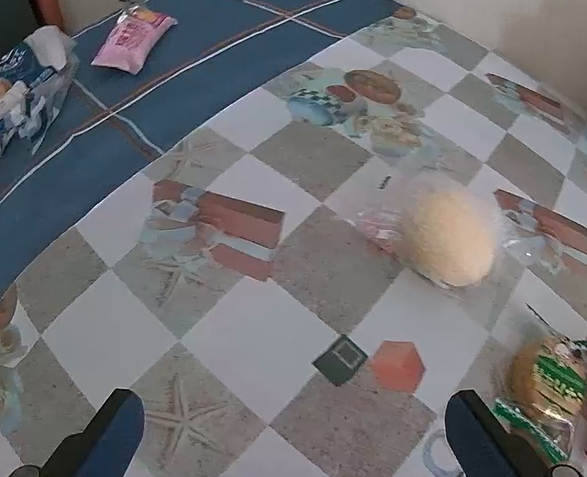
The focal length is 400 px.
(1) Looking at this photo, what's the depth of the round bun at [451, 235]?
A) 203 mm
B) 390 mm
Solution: A) 203 mm
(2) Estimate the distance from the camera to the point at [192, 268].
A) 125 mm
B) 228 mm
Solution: B) 228 mm
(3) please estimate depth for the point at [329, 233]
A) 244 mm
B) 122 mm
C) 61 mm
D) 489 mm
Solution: A) 244 mm
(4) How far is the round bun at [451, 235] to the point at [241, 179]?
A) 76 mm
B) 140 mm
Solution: B) 140 mm
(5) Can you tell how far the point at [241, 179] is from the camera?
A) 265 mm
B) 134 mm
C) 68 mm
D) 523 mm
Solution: A) 265 mm
